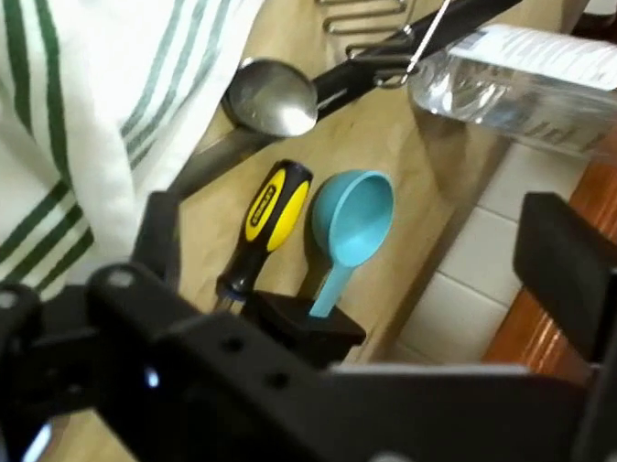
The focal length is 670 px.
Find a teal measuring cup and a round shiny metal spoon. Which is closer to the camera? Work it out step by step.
Teal measuring cup: at (352, 209), depth ≈ 48.1 cm
Round shiny metal spoon: at (272, 97), depth ≈ 39.3 cm
Compare the depths: 39.3 < 48.1
Closer: round shiny metal spoon
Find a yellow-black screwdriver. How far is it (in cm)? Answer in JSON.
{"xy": [276, 209], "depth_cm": 41.5}
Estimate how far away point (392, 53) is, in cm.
44.8
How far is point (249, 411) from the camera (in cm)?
8.0
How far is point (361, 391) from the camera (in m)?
0.086
